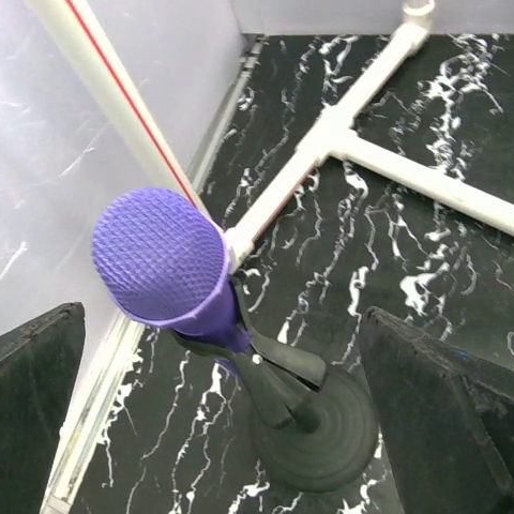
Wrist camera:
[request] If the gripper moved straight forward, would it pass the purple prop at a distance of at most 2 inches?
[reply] Yes
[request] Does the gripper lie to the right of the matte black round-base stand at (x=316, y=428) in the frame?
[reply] No
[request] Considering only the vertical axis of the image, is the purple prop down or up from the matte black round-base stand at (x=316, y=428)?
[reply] Up
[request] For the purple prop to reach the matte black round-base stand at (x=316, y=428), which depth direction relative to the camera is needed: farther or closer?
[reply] Farther
